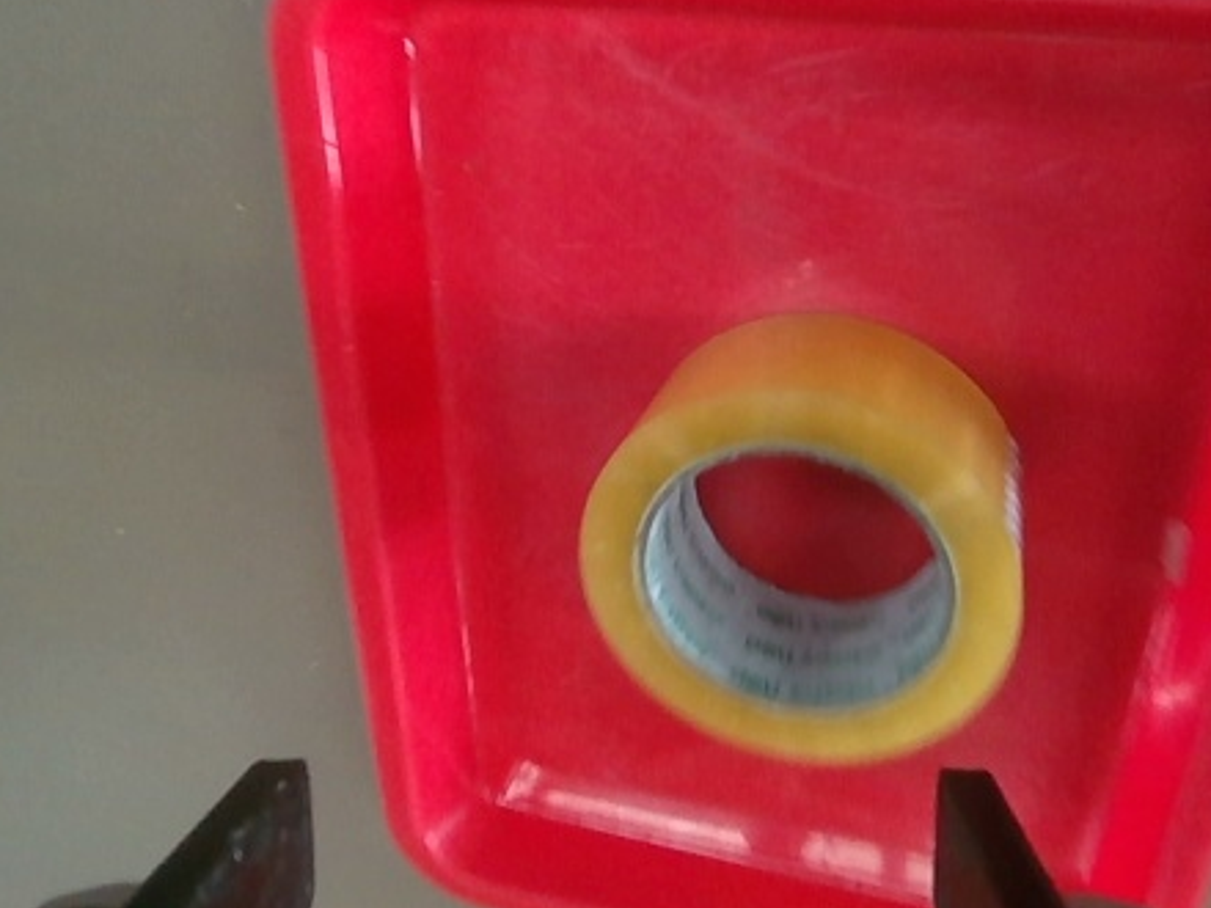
Input: How far should the jaws open to grab the tape at pixel (x=785, y=675), in cm? Roughly is fine.
Output: I'd put it at 11 centimeters.
Input: Estimate how far from the lens the tape at pixel (x=785, y=675) is. (in cm) Roughly is fine.
Output: 30 centimeters from the camera.
